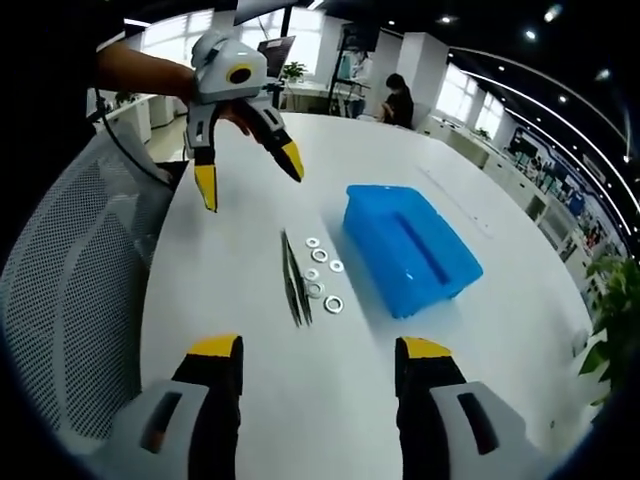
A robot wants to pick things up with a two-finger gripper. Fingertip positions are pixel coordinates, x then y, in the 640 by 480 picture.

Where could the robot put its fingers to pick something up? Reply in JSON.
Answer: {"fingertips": [[433, 278], [462, 316]]}

